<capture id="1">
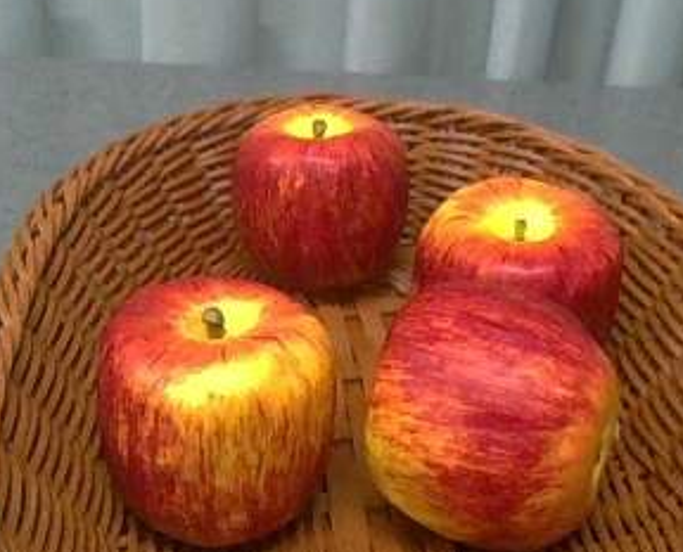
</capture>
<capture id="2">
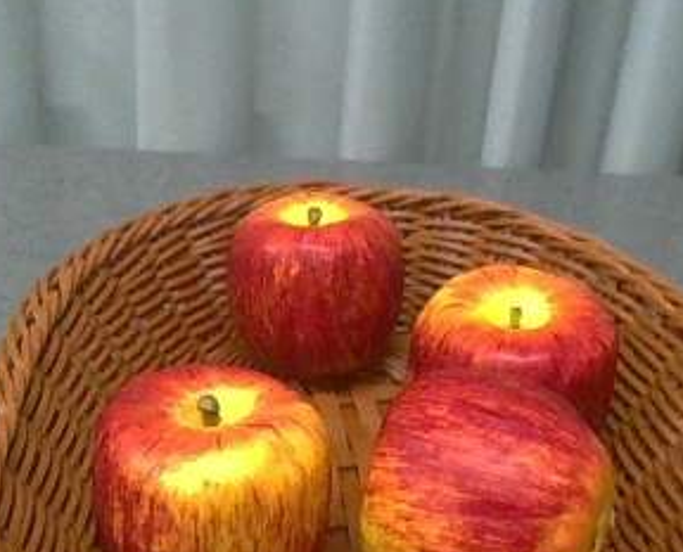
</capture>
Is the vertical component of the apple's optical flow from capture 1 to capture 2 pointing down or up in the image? down
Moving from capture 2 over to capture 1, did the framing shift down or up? down
